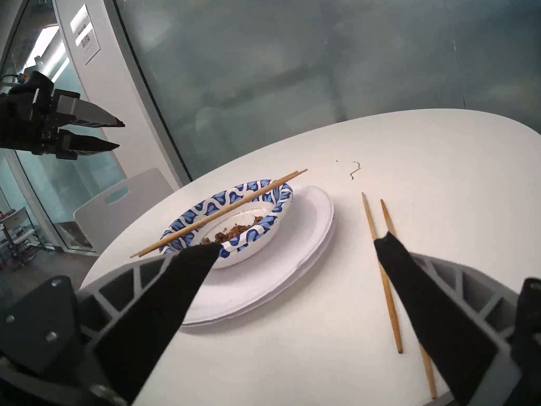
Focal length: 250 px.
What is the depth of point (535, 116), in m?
0.72
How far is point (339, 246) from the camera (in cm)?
28.2
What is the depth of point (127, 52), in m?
1.16
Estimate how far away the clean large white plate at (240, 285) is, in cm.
26.3
